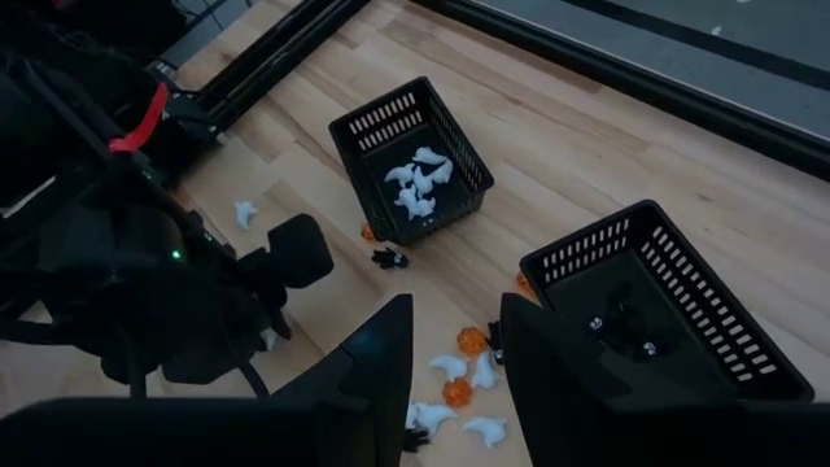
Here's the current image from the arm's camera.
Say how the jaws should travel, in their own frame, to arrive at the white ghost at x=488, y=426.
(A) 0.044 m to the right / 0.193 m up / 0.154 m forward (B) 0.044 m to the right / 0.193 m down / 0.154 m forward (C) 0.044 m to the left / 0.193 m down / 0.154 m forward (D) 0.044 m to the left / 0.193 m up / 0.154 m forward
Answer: B
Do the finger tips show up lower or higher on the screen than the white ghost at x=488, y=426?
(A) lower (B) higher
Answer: B
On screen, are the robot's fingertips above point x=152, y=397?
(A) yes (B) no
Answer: A
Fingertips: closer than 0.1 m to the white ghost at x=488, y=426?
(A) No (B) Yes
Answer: A
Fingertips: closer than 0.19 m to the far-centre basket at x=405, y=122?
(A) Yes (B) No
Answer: B
